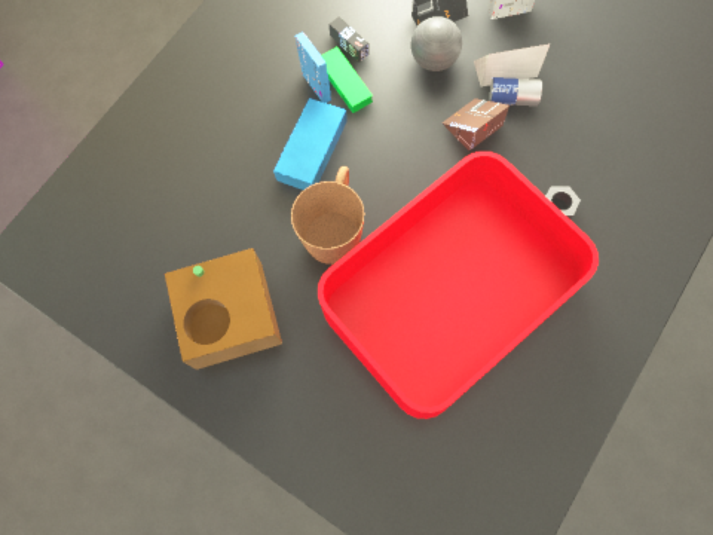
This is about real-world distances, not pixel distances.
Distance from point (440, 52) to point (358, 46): 11.3 centimeters
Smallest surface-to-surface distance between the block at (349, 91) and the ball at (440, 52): 7.3 centimeters
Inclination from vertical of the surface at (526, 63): 0°
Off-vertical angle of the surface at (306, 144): 90°
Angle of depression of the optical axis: 72°
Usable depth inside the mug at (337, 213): 7.1 centimeters
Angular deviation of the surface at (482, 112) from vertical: 49°
